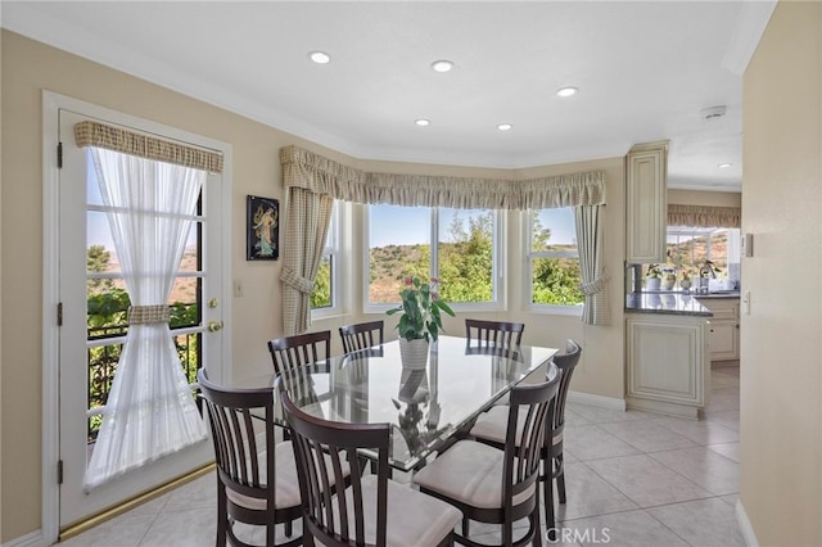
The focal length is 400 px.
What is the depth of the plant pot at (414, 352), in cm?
238.3
